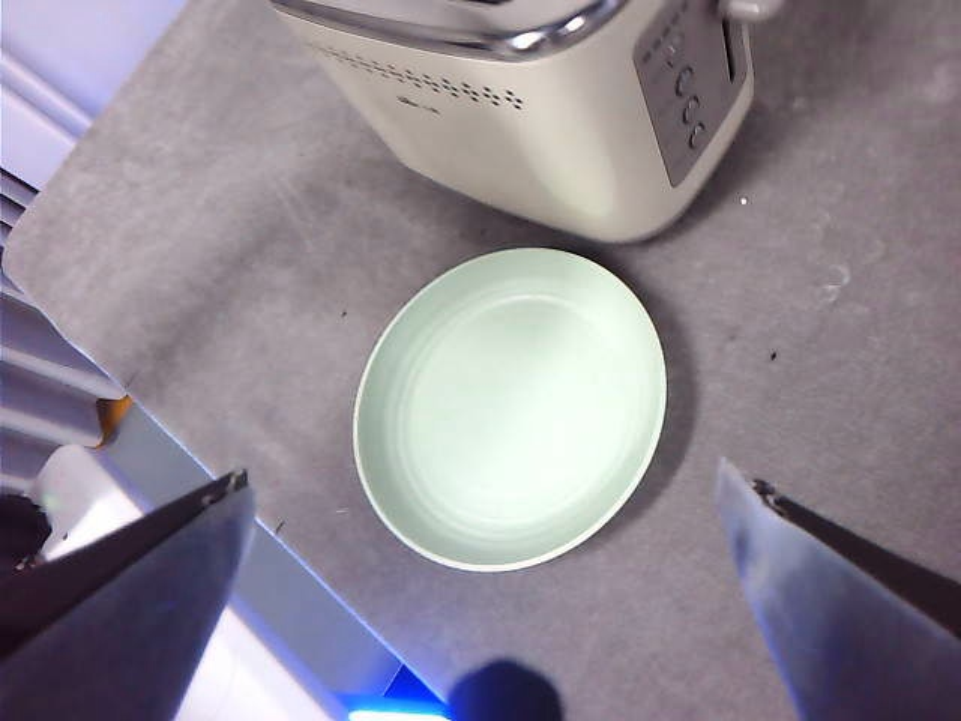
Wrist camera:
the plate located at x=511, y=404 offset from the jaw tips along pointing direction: 10 in
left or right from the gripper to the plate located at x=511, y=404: right
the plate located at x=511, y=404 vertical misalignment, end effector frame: down 4 in
